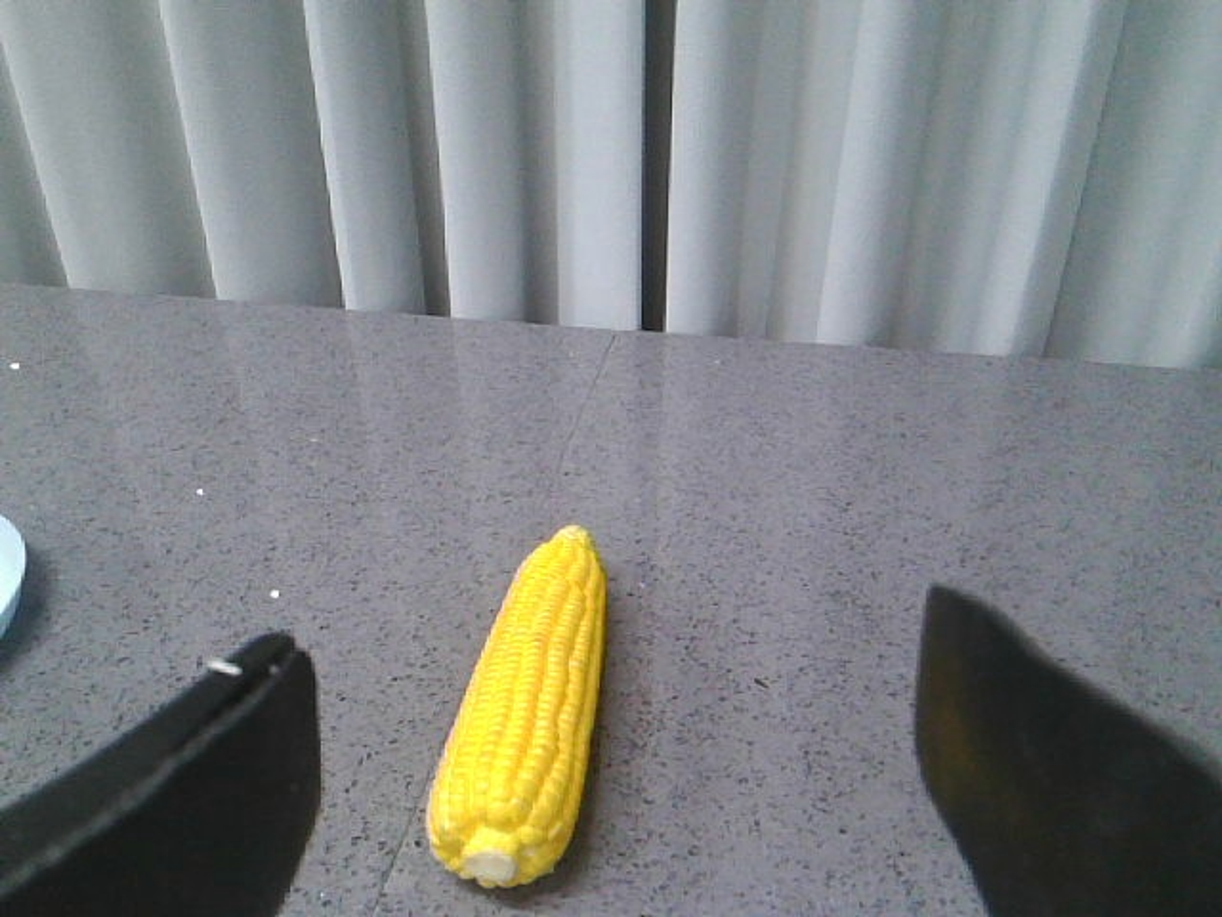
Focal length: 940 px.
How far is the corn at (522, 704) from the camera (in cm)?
34.6
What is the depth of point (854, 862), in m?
0.330
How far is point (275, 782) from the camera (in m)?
0.103
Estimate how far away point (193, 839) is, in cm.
8.6
